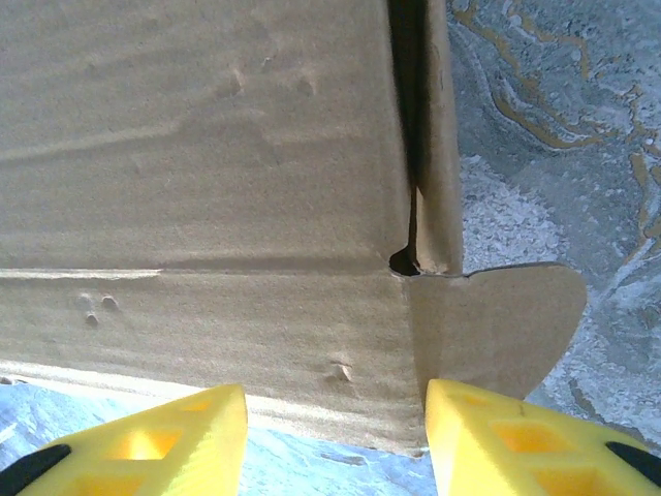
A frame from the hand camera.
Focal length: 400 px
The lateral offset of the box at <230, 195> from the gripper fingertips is 2.6 cm left.
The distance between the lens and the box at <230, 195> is 9.8 cm.
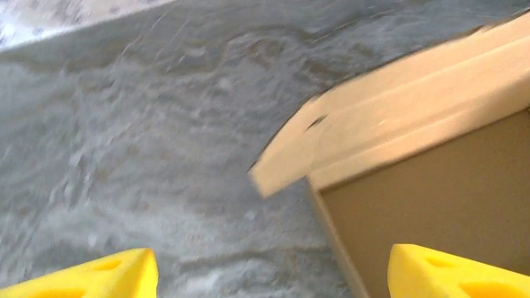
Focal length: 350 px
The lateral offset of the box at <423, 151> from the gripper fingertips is 16.8 cm right.
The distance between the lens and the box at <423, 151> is 38.2 cm.
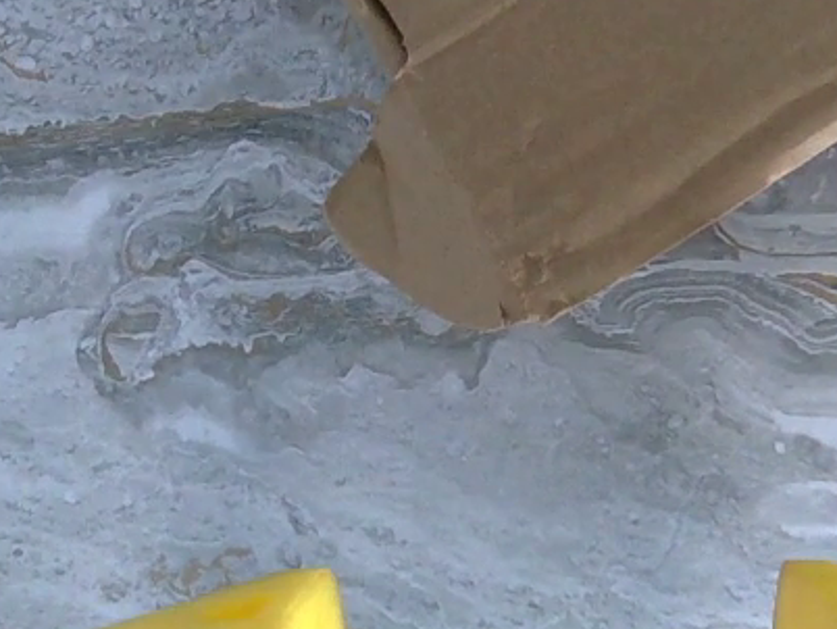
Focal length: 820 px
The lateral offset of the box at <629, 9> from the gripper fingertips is 1.1 cm right.
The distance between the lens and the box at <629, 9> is 11.8 cm.
